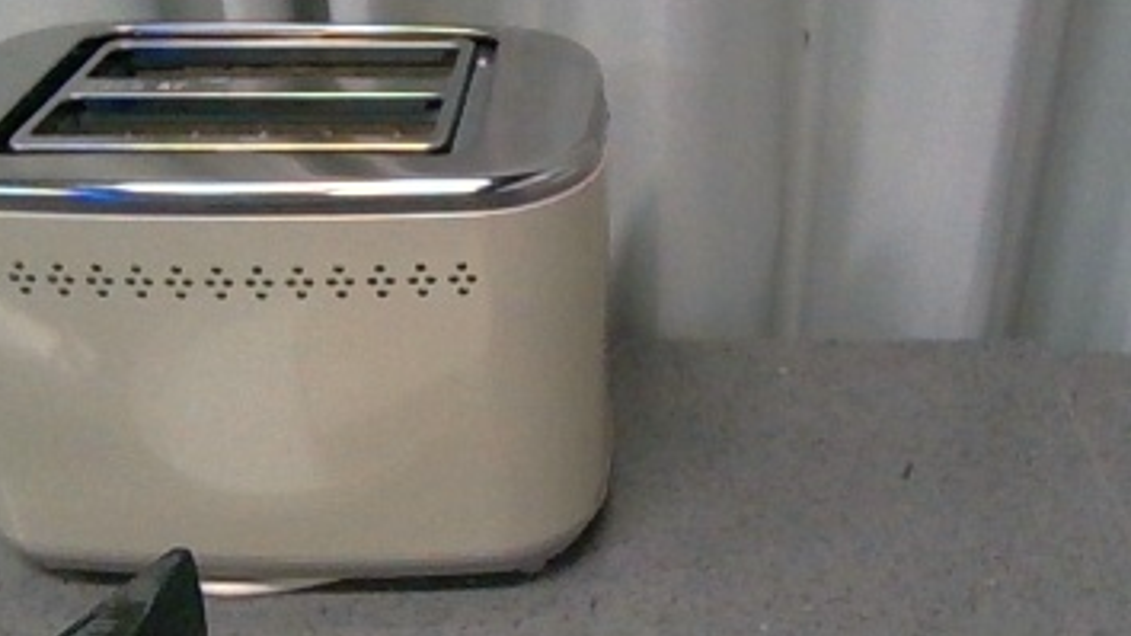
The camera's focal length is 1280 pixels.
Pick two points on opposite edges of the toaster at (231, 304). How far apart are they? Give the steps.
Actual size ≈ 22.3 cm
Edges: (231, 23), (231, 580)
Size in the image = 580 - 23 = 557 px
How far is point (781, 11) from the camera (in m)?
0.62
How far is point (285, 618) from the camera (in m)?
0.49
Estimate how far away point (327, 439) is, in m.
0.45
